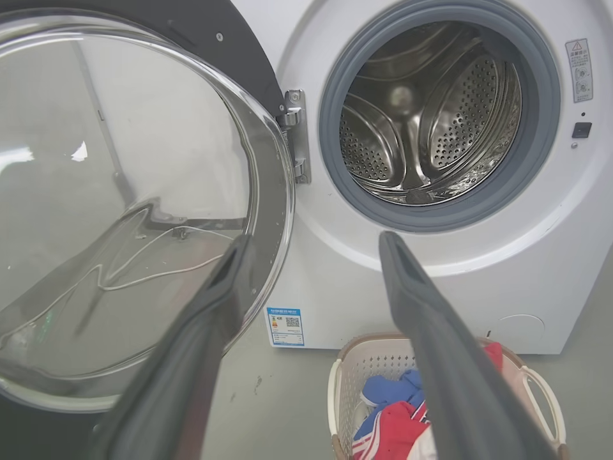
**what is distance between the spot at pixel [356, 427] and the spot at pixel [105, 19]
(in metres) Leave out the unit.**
0.590

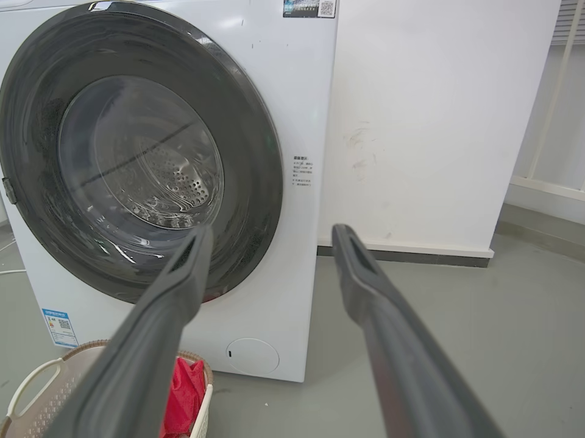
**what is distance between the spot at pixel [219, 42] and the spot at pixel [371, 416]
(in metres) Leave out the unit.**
0.722

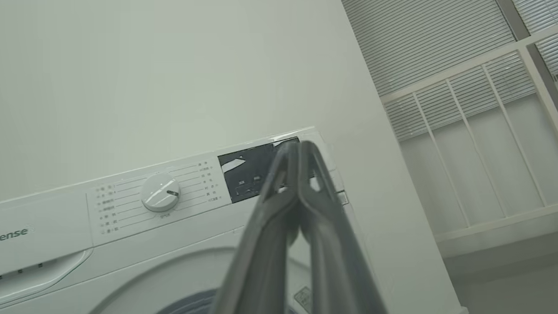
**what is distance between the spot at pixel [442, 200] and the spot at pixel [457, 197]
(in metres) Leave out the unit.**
0.090

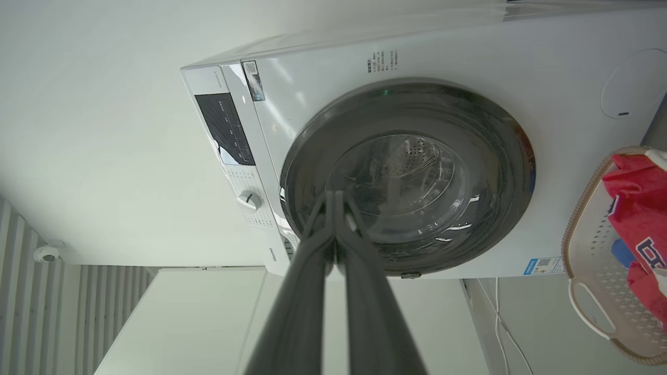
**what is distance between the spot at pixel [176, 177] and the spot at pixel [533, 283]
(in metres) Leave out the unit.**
1.468

